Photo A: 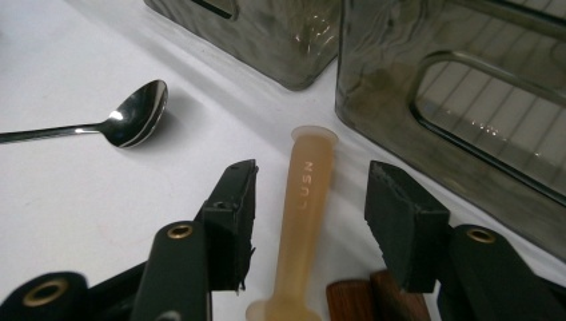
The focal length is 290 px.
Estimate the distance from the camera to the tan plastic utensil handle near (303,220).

11.1 centimetres.

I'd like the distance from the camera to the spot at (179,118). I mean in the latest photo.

15.8 centimetres.

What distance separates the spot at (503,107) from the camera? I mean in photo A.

13.2 centimetres.

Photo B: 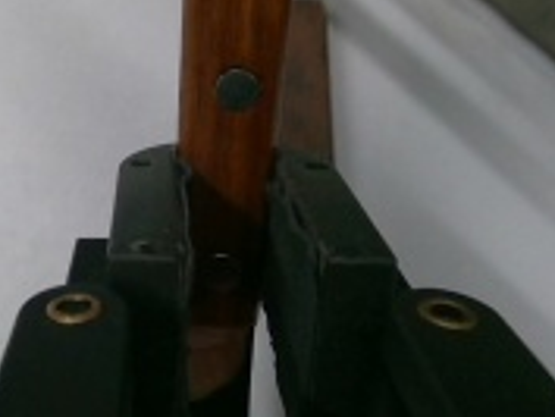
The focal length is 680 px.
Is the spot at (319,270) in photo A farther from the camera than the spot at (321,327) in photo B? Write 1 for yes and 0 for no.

1

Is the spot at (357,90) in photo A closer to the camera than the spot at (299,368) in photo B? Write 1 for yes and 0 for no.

0

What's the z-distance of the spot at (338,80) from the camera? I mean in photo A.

12.0 centimetres.

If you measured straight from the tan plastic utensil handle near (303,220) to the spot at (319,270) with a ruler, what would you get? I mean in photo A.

2.2 centimetres.

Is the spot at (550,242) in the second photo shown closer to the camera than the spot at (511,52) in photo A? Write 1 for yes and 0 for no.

0

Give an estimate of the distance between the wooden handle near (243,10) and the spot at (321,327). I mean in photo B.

3.8 centimetres.

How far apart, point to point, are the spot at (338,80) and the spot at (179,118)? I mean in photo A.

8.9 centimetres.

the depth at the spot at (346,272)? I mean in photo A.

11.3 centimetres.

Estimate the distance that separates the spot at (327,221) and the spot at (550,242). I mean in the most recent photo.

10.5 centimetres.

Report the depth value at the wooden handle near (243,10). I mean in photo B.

8.1 centimetres.

